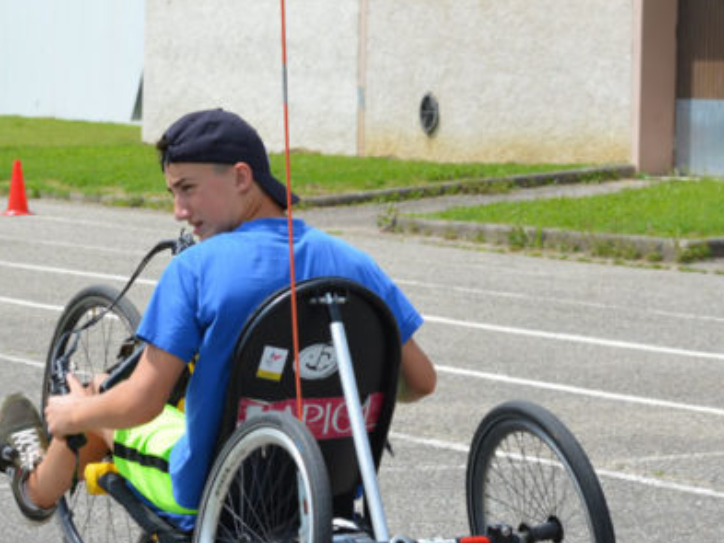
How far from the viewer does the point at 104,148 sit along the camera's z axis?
108 feet

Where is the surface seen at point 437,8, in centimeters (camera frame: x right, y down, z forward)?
(104, -364, 2953)

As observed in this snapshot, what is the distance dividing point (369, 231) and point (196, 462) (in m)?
15.9

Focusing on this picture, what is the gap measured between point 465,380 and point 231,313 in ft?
18.6

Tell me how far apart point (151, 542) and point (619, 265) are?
12.4m

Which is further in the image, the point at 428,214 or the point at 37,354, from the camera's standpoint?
the point at 428,214

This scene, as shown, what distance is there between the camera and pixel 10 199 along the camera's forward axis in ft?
75.7

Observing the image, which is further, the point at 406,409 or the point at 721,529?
the point at 406,409

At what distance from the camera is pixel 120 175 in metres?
26.7

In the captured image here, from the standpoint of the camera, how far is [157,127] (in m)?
35.4

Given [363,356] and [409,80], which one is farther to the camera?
[409,80]

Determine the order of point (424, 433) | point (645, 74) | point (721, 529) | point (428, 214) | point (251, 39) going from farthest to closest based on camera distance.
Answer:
point (251, 39) → point (645, 74) → point (428, 214) → point (424, 433) → point (721, 529)

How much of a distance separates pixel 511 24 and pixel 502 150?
1.67 meters

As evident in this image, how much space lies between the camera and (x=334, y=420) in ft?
18.7

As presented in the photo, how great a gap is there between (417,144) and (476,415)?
66.1 feet

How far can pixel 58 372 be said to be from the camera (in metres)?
7.13

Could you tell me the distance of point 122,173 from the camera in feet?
88.4

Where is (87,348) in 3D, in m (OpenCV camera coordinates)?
(-0.93, 0.26, 7.20)

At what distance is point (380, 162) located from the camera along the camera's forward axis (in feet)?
92.8

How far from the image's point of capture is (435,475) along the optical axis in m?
8.44

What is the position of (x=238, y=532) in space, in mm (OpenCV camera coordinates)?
(-323, 686, 5560)

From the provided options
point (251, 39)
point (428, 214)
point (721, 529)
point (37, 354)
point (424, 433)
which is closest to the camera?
point (721, 529)

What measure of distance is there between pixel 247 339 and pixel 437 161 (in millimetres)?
24040
